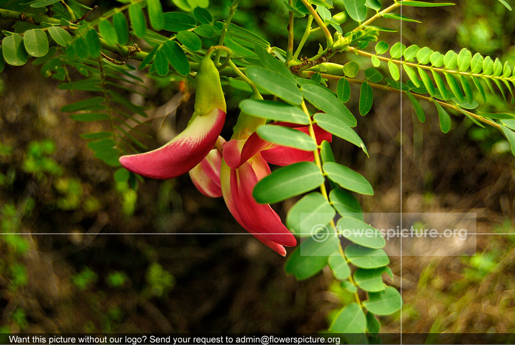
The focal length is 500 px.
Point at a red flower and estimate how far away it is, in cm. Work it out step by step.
Position in the image: (249, 175)
Edges: (255, 236), (274, 123)
Apparent size = √((274 - 255)² + (236 - 123)²) = 115 px
Actual size ≈ 5.4 cm
Depth = focal length × actual size / apparent size = 500 × 5.4 / 115 = 23.5 cm
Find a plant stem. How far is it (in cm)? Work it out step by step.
Position in the image: (326, 197)
Edges: (303, 102), (360, 307)
Apparent size = √((360 - 303)² + (307 - 102)²) = 213 px
Actual size ≈ 8.7 cm
Depth = focal length × actual size / apparent size = 500 × 8.7 / 213 = 20.4 cm
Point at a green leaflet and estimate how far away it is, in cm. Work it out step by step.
Position in the image: (288, 182)
Edges: (252, 195), (328, 163)
Apparent size = √((328 - 252)² + (195 - 163)²) = 82 px
Actual size ≈ 3.1 cm
Depth = focal length × actual size / apparent size = 500 × 3.1 / 82 = 18.9 cm
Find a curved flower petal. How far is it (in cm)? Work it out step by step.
Position in the image: (179, 149)
Edges: (136, 172), (224, 120)
Apparent size = √((224 - 136)² + (172 - 120)²) = 102 px
Actual size ≈ 4.6 cm
Depth = focal length × actual size / apparent size = 500 × 4.6 / 102 = 22.5 cm
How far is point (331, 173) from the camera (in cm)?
20.4
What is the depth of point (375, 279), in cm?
20.4
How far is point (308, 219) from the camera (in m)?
0.188
